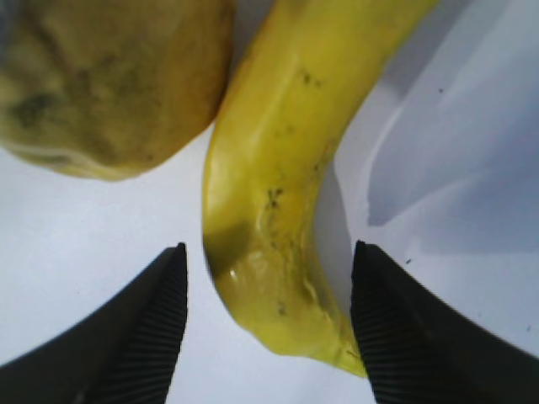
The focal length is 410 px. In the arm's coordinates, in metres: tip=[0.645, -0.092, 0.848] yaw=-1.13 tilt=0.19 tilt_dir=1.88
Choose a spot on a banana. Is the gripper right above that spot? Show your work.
Banana: pixel (318, 54)
Spot straight below the gripper: (267, 272)
Offset right in the image ≈ 0.012 m
Offset up in the image ≈ 0.062 m
Image right, in the arm's axes = (cos(yaw), sin(yaw)) = (cos(-1.13), sin(-1.13)) = (0.427, -0.904)
Image up, in the arm's axes = (-sin(yaw), cos(yaw)) = (0.904, 0.427)
Move = offset right · image right + offset up · image up = 0.012 · (0.427, -0.904) + 0.062 · (0.904, 0.427) = (0.061, 0.016) m
New position = tip + move = (0.645, -0.092) + (0.061, 0.016) = (0.706, -0.076) m
Length of the move = √(0.061² + 0.016²) = 0.063 m
Lined up (within 0.02 m)? 0.063 ≥ 0.02, so no
